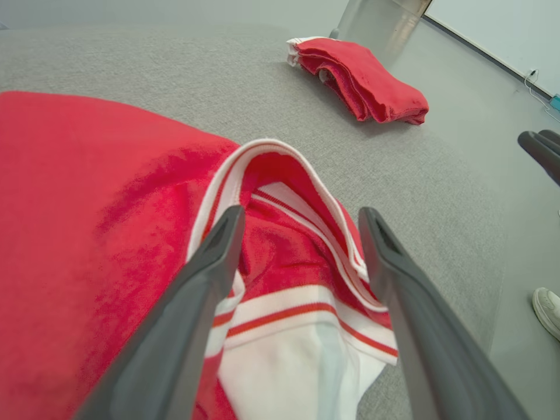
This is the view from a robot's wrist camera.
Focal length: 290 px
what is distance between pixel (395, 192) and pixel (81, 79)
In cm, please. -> Somewhere around 27.6 cm.
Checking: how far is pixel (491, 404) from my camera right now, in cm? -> I'd estimate 4.8 cm.
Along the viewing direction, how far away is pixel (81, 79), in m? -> 0.209 m from the camera.
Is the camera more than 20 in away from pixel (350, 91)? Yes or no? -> no
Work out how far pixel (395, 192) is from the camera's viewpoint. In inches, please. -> It's about 10.5 in away.
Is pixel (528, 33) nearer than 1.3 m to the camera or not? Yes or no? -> no
